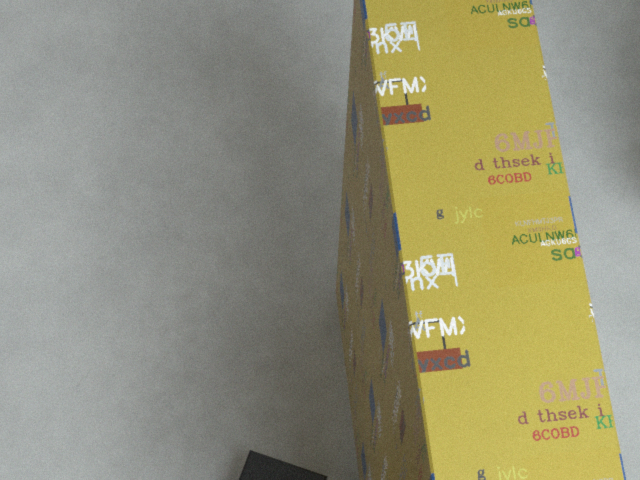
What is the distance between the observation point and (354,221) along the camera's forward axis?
2.010 ft

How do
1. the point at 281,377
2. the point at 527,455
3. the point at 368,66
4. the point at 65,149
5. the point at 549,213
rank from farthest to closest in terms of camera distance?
the point at 65,149 > the point at 281,377 > the point at 368,66 > the point at 549,213 > the point at 527,455

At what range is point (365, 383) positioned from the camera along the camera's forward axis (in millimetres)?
635

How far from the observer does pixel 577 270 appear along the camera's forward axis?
464 mm

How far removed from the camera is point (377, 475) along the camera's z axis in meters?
0.619

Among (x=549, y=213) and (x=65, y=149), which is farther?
(x=65, y=149)

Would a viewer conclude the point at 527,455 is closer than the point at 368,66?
Yes

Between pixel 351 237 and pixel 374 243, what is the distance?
0.095 m

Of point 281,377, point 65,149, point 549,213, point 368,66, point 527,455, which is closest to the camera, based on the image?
point 527,455

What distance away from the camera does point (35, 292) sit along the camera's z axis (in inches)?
29.83

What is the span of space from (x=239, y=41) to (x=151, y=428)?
21.1cm

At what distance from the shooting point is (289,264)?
76.6 cm

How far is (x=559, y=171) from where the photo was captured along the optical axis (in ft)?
1.566

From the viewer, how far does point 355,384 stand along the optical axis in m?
0.689

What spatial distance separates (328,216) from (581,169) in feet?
0.422

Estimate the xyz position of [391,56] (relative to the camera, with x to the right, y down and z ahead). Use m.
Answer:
(0.022, -0.057, 0.493)

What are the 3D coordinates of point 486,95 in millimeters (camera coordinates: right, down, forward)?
(51, -44, 488)

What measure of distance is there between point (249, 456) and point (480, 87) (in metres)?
0.257

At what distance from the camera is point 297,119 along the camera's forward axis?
0.799m

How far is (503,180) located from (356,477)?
280mm

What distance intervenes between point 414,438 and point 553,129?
0.103 m

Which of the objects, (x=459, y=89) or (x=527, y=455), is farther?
(x=459, y=89)

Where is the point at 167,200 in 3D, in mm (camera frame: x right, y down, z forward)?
(-75, -19, 779)
